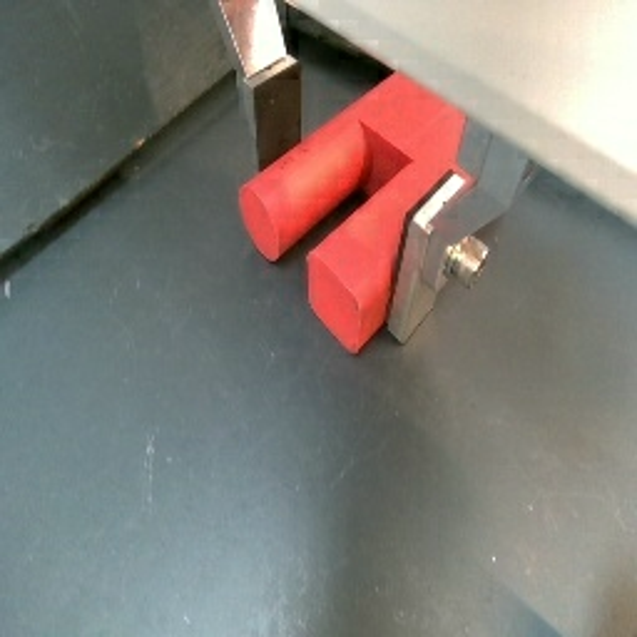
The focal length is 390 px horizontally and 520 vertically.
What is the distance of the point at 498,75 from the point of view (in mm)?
60

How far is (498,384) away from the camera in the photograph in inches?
4.98

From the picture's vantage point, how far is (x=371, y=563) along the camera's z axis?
10.3 centimetres

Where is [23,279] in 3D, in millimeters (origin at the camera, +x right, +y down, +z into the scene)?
(-113, -12, 152)

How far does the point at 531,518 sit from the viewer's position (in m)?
0.11

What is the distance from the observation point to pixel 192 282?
0.15m

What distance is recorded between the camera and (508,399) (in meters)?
0.12

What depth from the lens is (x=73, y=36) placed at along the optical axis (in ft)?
0.53

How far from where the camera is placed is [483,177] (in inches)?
4.00

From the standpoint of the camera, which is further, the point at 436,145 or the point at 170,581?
the point at 436,145

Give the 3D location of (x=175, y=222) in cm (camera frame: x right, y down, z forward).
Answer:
(-5.7, -3.1, 16.5)

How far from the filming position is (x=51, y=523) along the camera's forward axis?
110mm

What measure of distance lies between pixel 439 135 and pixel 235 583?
0.472ft

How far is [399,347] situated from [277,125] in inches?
3.32

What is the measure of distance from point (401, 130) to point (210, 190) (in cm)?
8.5

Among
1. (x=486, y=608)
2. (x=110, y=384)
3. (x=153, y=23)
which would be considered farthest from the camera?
(x=153, y=23)

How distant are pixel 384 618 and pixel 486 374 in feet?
0.22

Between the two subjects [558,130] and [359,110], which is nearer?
[558,130]

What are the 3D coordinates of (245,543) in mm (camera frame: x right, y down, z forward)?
(-18, 46, 106)

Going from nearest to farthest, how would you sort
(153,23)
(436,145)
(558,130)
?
(558,130), (436,145), (153,23)

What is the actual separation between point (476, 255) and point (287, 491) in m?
0.07

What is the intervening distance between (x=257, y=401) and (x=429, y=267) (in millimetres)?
62

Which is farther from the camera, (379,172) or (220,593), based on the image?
(379,172)
